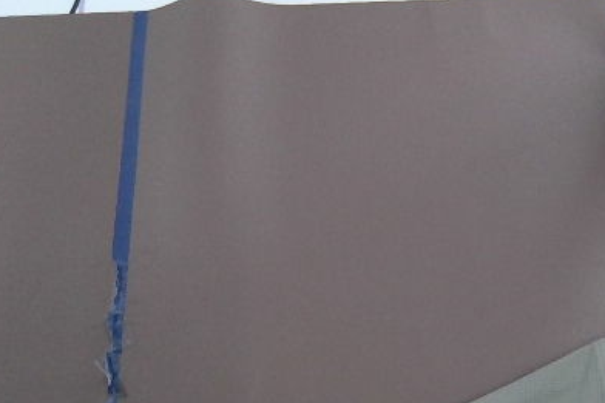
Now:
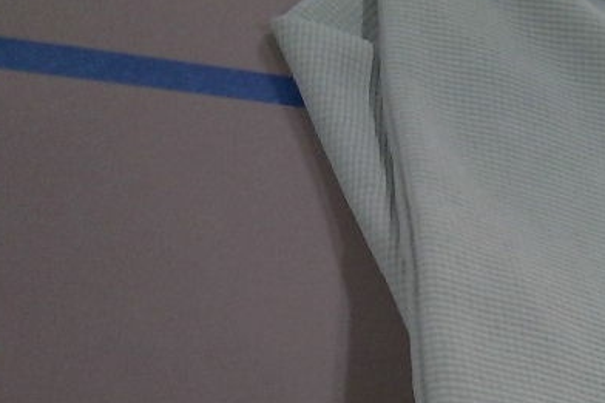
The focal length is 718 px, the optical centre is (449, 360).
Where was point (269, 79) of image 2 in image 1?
out of view
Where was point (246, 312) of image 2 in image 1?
out of view
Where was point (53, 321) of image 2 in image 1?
out of view
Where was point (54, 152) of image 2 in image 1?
out of view
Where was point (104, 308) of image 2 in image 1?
out of view
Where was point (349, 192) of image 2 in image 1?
out of view
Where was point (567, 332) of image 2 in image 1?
out of view
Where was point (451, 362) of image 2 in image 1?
out of view
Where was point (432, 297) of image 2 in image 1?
out of view
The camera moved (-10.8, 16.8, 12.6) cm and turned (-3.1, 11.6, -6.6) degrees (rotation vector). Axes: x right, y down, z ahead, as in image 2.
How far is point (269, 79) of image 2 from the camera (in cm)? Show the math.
Same point in image 1: out of view, so can't triangulate
Depth ≈ 20.9 cm
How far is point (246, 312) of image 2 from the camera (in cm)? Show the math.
Same point in image 1: out of view, so can't triangulate
Depth ≈ 18.5 cm
